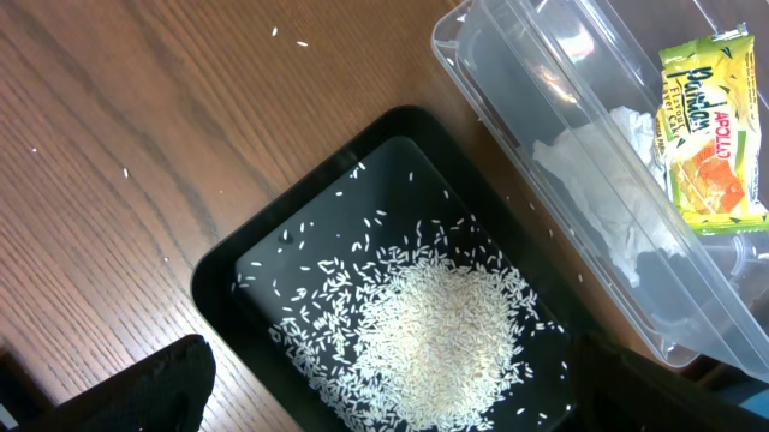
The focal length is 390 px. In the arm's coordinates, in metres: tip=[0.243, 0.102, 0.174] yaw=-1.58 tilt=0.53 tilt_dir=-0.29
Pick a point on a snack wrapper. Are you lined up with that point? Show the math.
Snack wrapper: at (709, 130)
Going straight down, the gripper lands at: (344, 277)
Offset right in the image ≈ 0.236 m
Offset up in the image ≈ 0.102 m
Image right, in the arm's axes = (cos(yaw), sin(yaw)) = (cos(-1.58), sin(-1.58)) = (-0.009, -1.000)
Image up, in the arm's axes = (-sin(yaw), cos(yaw)) = (1.000, -0.009)
Move = offset right × image right + offset up × image up = 0.236 × (-0.009, -1.000) + 0.102 × (1.000, -0.009) = (0.100, -0.237) m
Goal = tip + move = (0.243, 0.102) + (0.100, -0.237) = (0.343, -0.135) m
Distance to move = √(0.100² + (-0.237)²) = 0.257 m
Lined up (within 0.02 m)? 0.257 ≥ 0.02, so no
